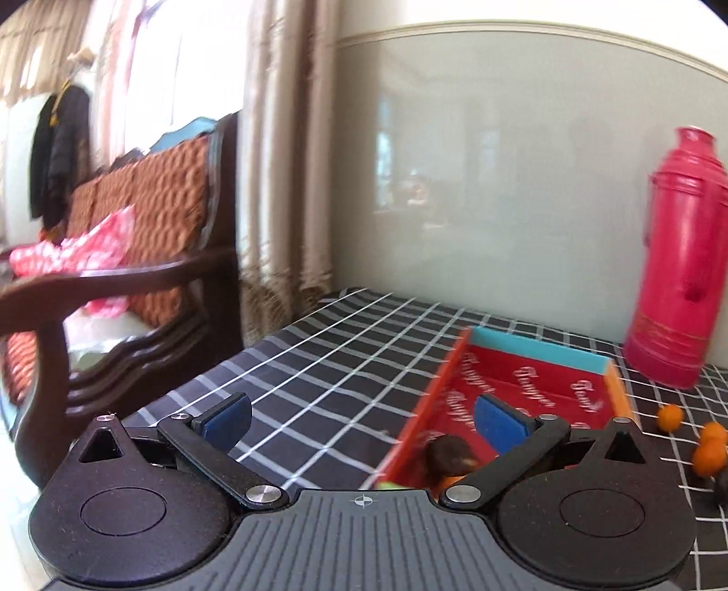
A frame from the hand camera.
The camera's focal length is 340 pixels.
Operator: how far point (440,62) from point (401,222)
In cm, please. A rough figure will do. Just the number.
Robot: 32
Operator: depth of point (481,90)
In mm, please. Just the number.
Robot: 466
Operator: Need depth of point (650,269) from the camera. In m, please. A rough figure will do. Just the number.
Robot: 0.34
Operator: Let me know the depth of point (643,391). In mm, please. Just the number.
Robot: 312
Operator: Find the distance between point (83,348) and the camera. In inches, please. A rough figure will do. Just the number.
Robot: 19
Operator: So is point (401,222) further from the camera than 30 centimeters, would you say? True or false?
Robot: true
